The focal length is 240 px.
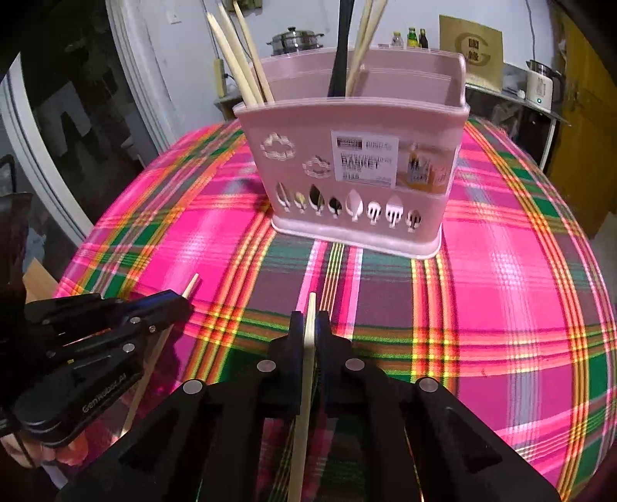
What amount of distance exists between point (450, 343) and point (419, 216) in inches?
3.26

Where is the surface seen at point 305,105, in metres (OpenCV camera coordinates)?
(-0.001, -0.083, 0.109)

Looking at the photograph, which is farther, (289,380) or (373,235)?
(373,235)

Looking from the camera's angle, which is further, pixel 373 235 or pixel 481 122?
pixel 481 122

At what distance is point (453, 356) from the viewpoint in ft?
0.37

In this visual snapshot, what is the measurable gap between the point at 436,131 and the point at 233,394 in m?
0.14

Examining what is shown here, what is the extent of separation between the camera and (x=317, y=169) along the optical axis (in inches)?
5.70

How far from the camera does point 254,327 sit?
0.15 metres

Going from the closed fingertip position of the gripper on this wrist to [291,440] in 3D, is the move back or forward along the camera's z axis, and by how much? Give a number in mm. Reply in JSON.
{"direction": "back", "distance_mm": 27}

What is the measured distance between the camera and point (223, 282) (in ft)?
0.59

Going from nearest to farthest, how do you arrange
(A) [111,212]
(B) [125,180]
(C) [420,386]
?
(C) [420,386], (A) [111,212], (B) [125,180]

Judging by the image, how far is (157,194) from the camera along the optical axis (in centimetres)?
31.6

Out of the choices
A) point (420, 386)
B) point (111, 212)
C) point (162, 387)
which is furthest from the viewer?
point (111, 212)

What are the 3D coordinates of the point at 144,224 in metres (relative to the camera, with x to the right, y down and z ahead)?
(-0.223, -0.048, 0.267)

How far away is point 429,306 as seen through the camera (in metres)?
0.14

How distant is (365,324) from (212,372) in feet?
0.34

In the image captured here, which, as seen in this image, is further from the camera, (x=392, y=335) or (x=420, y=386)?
(x=392, y=335)

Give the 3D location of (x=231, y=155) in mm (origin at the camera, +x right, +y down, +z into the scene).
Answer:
(-119, -163, 338)

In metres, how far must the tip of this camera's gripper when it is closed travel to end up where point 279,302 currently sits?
0.04

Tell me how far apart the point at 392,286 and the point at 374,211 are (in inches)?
2.03

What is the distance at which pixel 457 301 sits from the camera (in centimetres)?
13.4

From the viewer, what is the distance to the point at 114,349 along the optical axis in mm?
84

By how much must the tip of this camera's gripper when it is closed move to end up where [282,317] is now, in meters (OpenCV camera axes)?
(-0.017, 0.001, 0.023)

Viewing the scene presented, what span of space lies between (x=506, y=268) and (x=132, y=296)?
13.22 inches

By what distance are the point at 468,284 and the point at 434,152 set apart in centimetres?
9.5

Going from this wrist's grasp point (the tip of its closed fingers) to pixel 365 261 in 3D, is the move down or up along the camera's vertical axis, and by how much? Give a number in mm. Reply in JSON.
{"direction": "up", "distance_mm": 35}

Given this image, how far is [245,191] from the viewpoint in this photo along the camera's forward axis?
25.8cm
